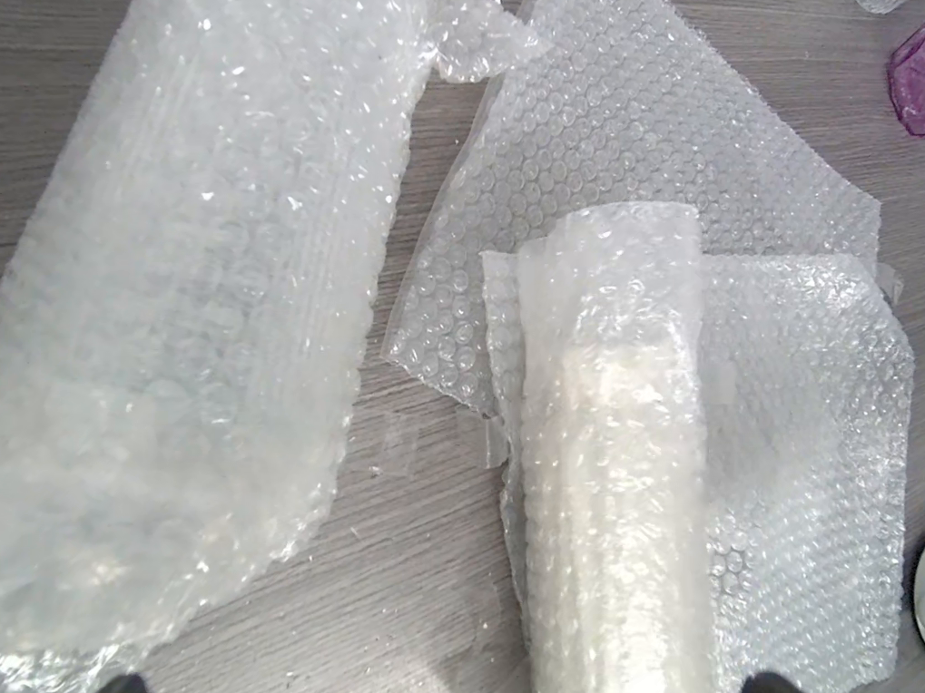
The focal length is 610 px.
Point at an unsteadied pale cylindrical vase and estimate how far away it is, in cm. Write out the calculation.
Location: (622, 600)
Edges: (527, 576), (708, 566)
Size in pixels = sqrt((708 - 527)^2 + (576 - 566)^2) = 181 px
Real size: about 6.9 cm
Depth = focal length * real size / size in pixels = 610 * 6.9 / 181 = 23.3 cm
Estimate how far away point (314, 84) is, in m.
0.160
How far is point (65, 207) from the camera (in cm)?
13.7
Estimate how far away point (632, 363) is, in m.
0.238
